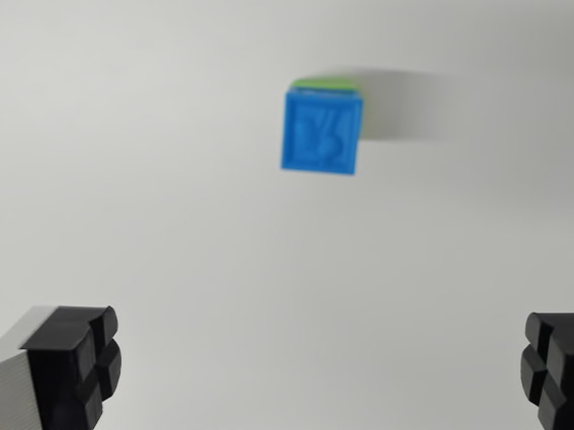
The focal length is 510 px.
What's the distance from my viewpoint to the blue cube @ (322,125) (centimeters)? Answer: Around 35.8 centimeters.
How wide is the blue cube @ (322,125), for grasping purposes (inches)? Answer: It's about 2.1 inches across.
